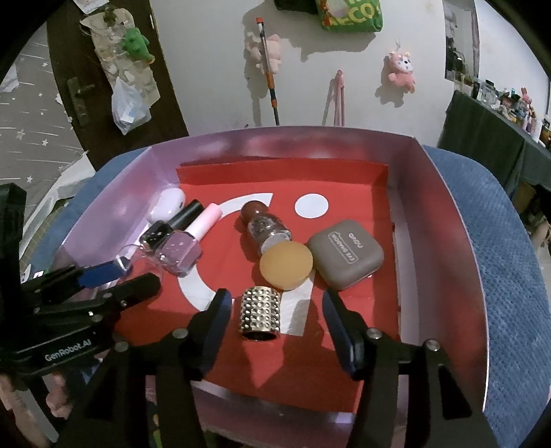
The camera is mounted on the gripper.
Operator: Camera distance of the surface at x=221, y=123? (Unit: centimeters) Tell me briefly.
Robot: Somewhere near 126.6 centimeters.
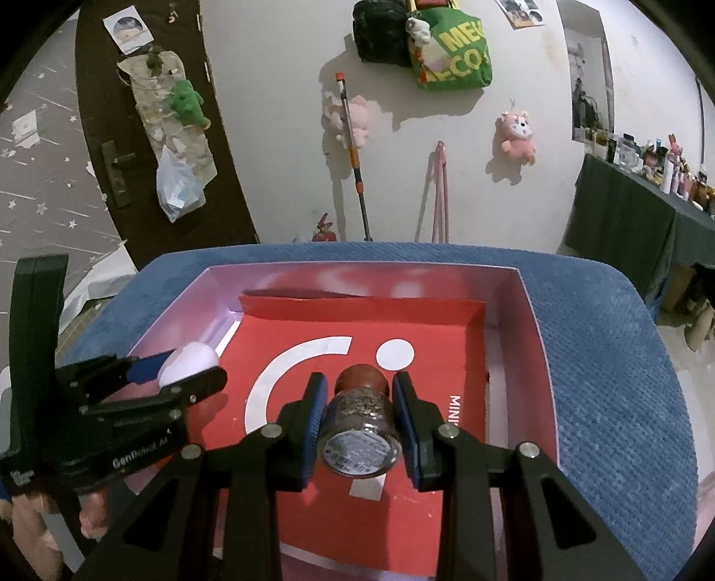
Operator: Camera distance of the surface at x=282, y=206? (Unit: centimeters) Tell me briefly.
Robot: Somewhere near 140.8 centimeters.
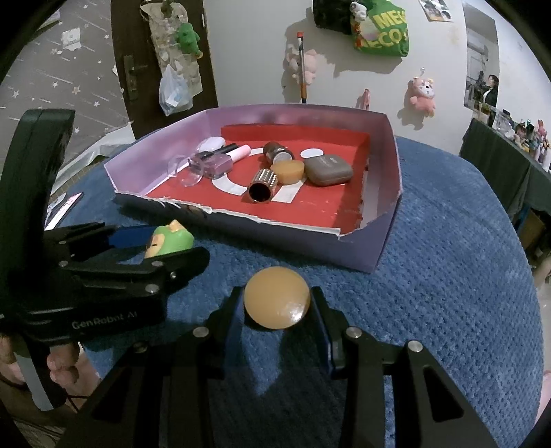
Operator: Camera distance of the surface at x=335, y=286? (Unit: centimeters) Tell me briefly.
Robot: Somewhere near 13.5 centimeters.
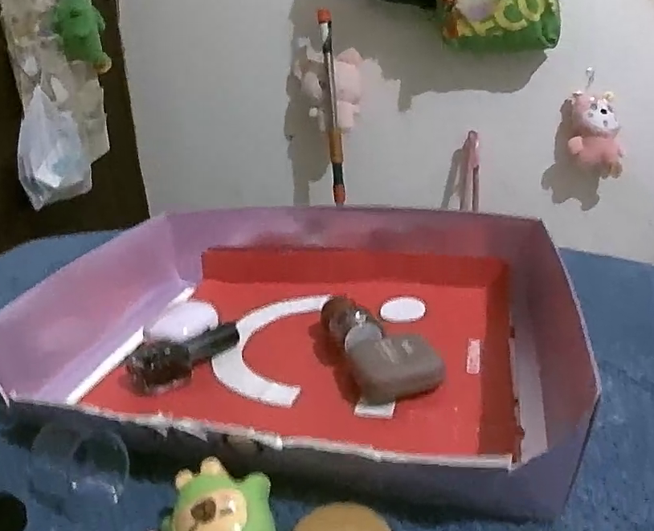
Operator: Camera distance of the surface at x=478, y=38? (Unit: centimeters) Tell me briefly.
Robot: Somewhere near 117.6 centimeters.
